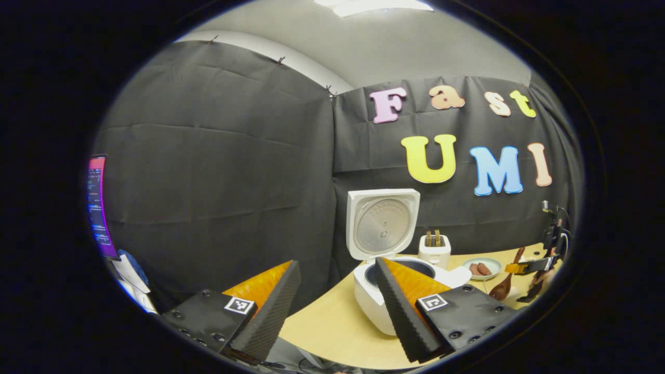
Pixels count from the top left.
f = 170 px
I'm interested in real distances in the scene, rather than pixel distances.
Q1. Between pixel <324, 138> and pixel <400, 116>, how far is it? Roughly is fine.
A1. about 612 mm

Q2. Of pixel <415, 230> and pixel <360, 134>, which sits deeper in the scene?
A2. pixel <360, 134>

Q3. Which is at a greater distance from the camera, pixel <398, 109> or pixel <324, 138>?
A3. pixel <324, 138>

